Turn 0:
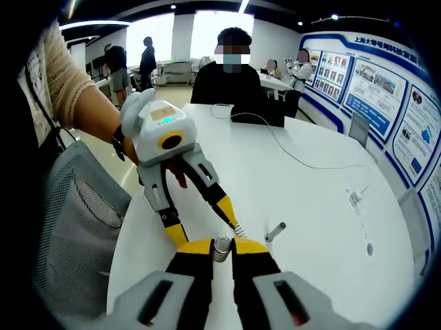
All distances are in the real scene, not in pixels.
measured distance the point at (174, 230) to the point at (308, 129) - 70.8 cm
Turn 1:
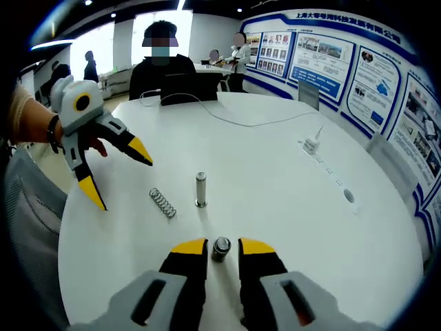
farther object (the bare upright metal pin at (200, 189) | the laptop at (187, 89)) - The laptop
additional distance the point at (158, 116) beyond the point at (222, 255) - 27.3 cm
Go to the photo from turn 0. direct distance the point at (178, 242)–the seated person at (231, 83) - 91.8 cm
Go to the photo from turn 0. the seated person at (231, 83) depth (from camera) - 80.1 cm
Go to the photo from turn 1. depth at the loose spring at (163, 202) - 18.4 cm
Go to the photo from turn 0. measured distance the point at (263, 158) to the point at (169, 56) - 473.0 cm
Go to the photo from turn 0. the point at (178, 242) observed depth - 15.3 cm
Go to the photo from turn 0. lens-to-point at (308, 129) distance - 60.6 cm
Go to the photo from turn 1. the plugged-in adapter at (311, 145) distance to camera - 32.4 cm
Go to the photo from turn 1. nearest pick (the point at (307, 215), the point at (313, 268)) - The point at (313, 268)
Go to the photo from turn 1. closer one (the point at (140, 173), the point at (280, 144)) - The point at (140, 173)
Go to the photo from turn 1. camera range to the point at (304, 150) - 35.3 cm
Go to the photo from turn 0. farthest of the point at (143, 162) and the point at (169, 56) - The point at (169, 56)
